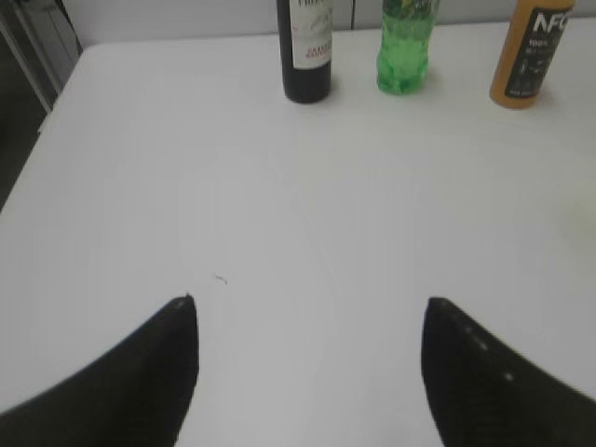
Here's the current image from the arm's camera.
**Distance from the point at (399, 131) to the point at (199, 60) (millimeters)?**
294mm

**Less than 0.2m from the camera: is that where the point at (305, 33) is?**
no

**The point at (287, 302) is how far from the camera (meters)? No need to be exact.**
0.37m

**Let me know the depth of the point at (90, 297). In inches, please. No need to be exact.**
15in

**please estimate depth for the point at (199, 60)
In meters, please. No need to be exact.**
0.62m

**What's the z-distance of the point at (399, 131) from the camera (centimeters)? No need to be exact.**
51cm

